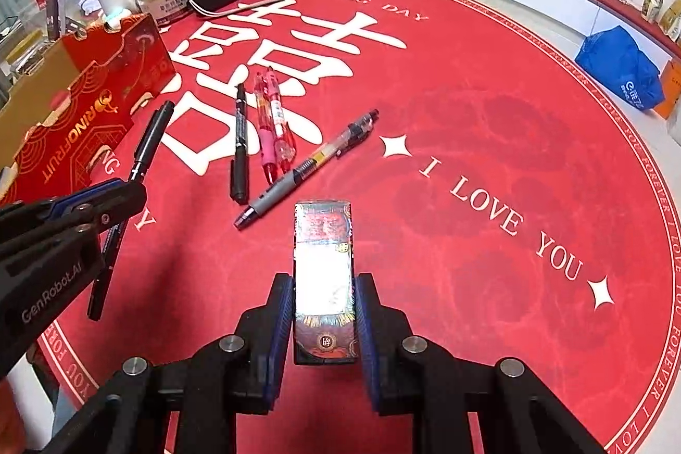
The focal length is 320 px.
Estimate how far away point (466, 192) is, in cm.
21.1
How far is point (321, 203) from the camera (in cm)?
13.3
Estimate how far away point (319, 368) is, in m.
0.161
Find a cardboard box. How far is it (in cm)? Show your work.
Position in the image: (325, 296)
Edges: (294, 283), (353, 281)
Size in the image = √((353 − 294)² + (283 − 281)²) = 59 px
Physical size ≈ 2.2 cm
Distance from the camera = focal length × physical size / size in the image = 320 × 2.2 / 59 = 11.9 cm
